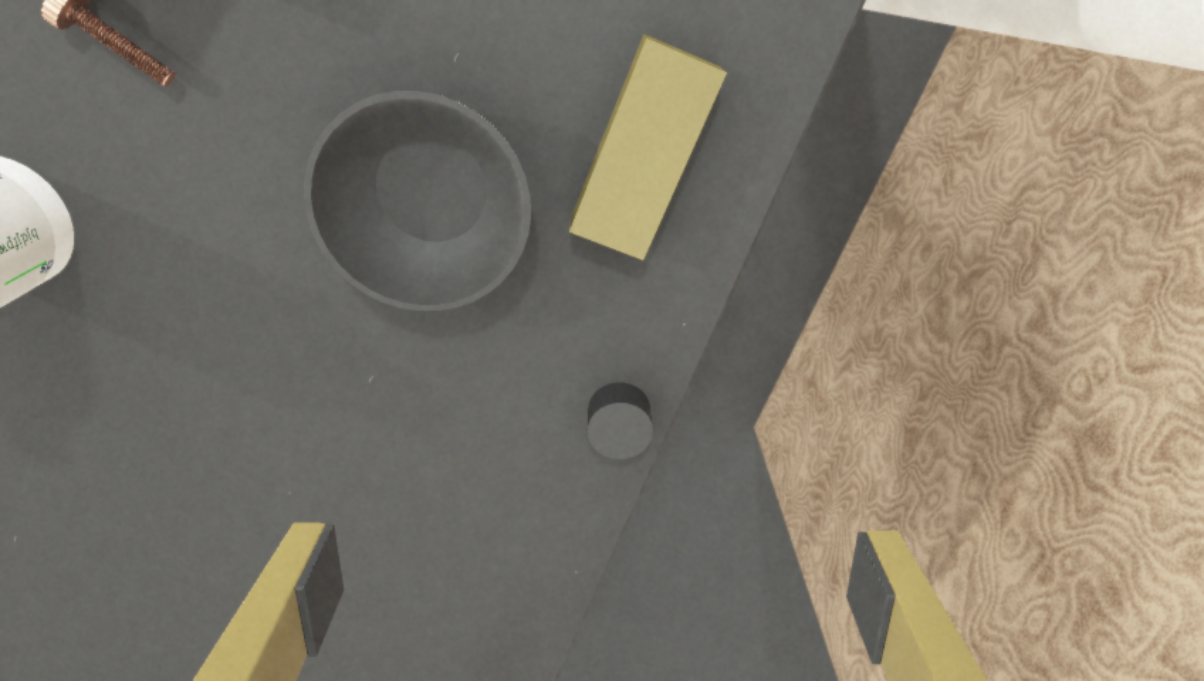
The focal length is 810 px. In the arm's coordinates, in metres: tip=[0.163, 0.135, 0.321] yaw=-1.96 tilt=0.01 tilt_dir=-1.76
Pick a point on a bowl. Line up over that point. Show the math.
Bowl: pixel (418, 200)
Spot straight below the gripper: (597, 177)
Gap right in the picture: about -0.082 m
Gap up in the picture: about -0.015 m
Picture right, in the arm's axes = (cos(yaw), sin(yaw)) = (cos(-1.96), sin(-1.96)) = (-0.379, -0.925)
Picture up, in the arm's axes = (-sin(yaw), cos(yaw)) = (0.925, -0.379)
Move = gap right * picture right + gap up * picture up = -0.082 * (-0.379, -0.925) + (-0.015) * (0.925, -0.379) = (0.017, 0.082) m
New position = tip + move = (0.163, 0.135) + (0.017, 0.082) = (0.180, 0.217) m
Distance to move = sqrt(0.017^2 + 0.082^2) = 0.084 m
Already lined up (within 0.02 m)? 0.084 >= 0.02, so no
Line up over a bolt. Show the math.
Bolt: pixel (105, 34)
Spot straight below the gripper: (597, 177)
Gap right in the picture: about -0.203 m
Gap up in the picture: about 0.056 m
Picture right, in the arm's axes = (cos(yaw), sin(yaw)) = (cos(-1.96), sin(-1.96)) = (-0.379, -0.925)
Picture up, in the arm's axes = (-sin(yaw), cos(yaw)) = (0.925, -0.379)
Move = gap right * picture right + gap up * picture up = -0.203 * (-0.379, -0.925) + 0.056 * (0.925, -0.379) = (0.129, 0.167) m
New position = tip + move = (0.163, 0.135) + (0.129, 0.167) = (0.292, 0.302) m
Distance to move = sqrt(0.129^2 + 0.167^2) = 0.211 m
Already lined up (within 0.02 m)? 0.211 >= 0.02, so no
